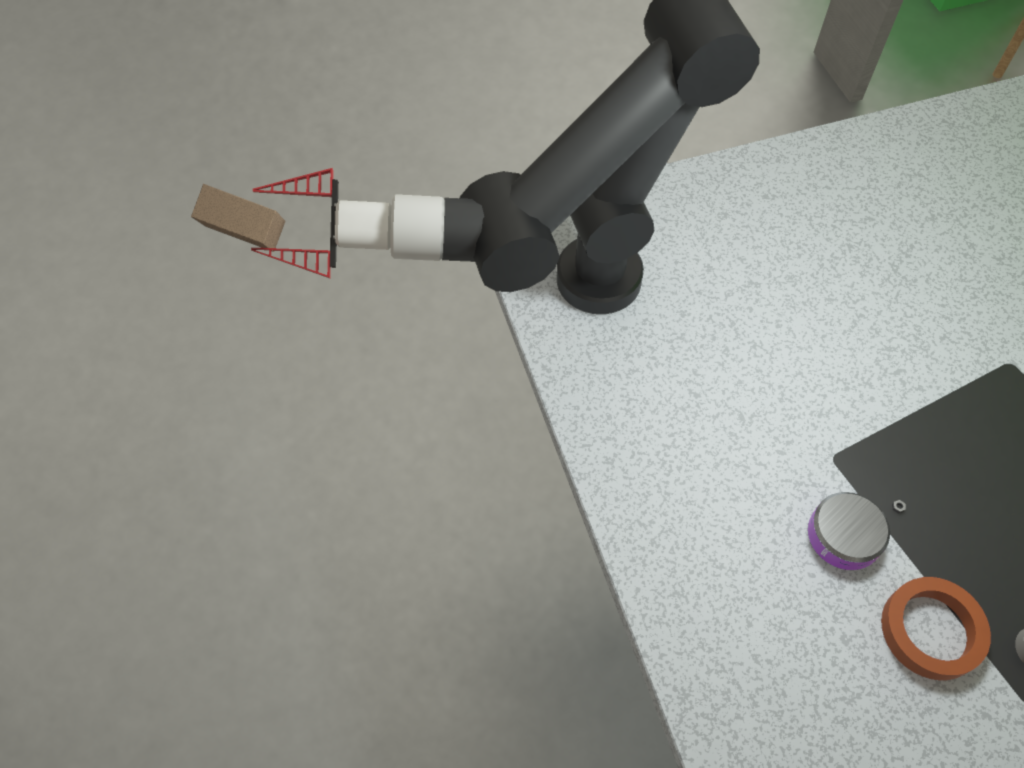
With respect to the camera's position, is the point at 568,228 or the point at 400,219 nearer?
the point at 400,219

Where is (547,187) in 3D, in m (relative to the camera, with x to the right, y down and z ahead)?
(0.037, -0.205, 0.944)

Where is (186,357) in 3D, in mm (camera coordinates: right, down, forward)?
(-786, -64, 2181)

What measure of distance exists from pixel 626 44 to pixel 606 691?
191.0cm

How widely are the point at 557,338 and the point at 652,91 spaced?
0.377m

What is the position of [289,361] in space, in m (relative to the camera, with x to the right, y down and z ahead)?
(-0.535, -0.054, 2.172)

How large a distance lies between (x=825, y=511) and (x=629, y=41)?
2.092 meters

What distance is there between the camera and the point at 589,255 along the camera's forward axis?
1.108m

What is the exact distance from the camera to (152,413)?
6.898 feet

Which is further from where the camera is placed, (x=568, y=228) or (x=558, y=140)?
(x=568, y=228)

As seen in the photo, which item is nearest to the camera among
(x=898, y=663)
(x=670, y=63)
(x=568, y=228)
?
(x=670, y=63)

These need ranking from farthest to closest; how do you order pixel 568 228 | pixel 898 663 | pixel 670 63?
pixel 568 228
pixel 898 663
pixel 670 63

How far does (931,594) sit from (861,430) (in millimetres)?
215

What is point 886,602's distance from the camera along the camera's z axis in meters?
1.007

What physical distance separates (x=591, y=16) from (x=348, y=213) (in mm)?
2139

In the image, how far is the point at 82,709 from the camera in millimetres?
1764

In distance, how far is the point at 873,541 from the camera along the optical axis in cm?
101.2

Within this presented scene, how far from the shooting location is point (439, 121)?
258.4 cm

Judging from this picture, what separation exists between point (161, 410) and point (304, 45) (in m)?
1.288

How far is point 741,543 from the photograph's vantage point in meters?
1.049

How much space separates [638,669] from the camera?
1792 mm

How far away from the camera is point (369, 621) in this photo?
72.70 inches
